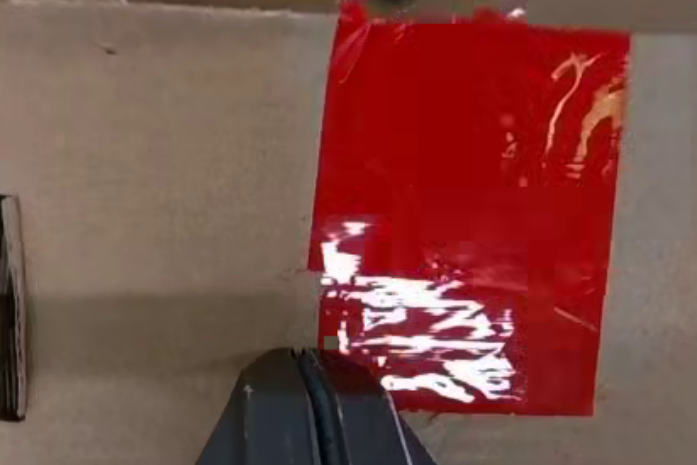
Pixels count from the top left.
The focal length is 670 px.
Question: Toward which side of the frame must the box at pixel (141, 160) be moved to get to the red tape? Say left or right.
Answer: right

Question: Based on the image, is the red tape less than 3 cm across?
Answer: no

